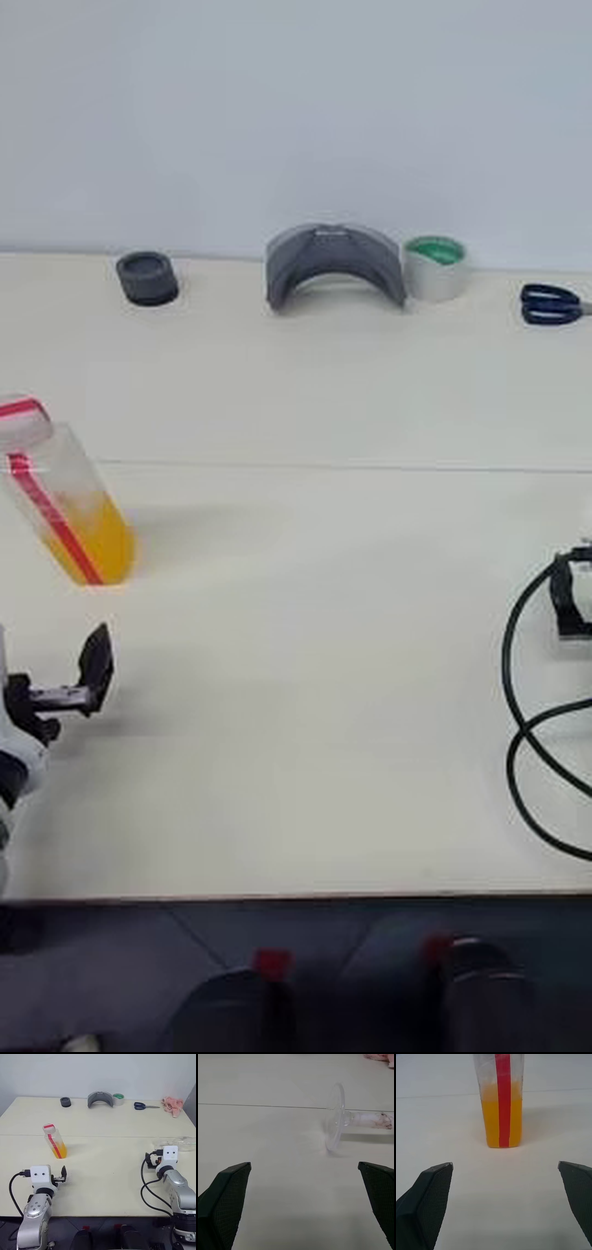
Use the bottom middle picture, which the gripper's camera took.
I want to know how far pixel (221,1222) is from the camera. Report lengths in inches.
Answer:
It's about 2.4 in away.
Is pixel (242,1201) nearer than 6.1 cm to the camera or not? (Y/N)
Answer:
N
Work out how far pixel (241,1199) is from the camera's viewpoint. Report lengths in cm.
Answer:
Pixel (241,1199) sits about 8.4 cm away.
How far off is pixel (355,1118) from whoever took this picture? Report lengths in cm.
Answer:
Approximately 20.5 cm.
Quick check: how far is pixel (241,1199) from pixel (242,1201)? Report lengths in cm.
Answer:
I get 0.3 cm.
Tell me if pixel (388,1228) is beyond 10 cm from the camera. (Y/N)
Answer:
N
